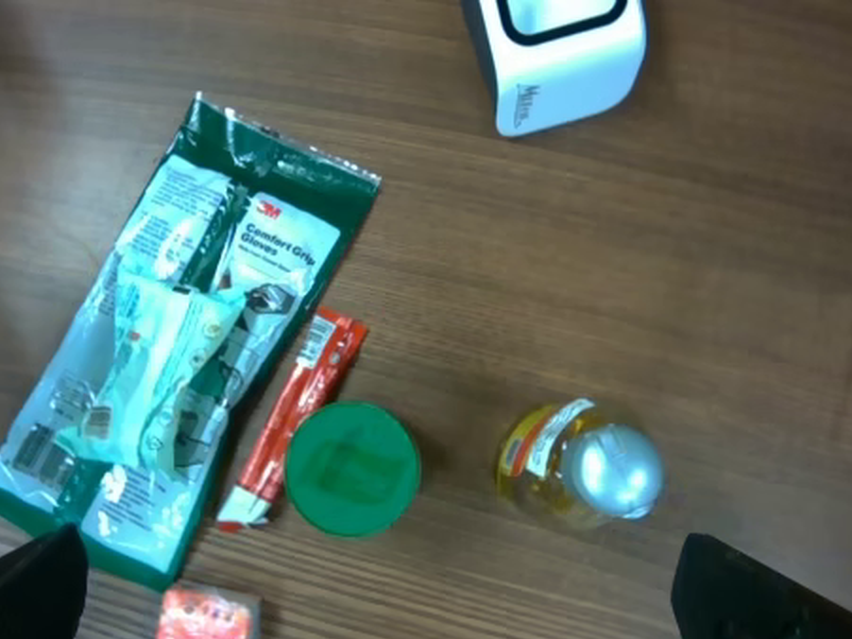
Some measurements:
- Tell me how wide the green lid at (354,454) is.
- About 6.4 cm across.
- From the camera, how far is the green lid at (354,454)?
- 29.9 cm or so.
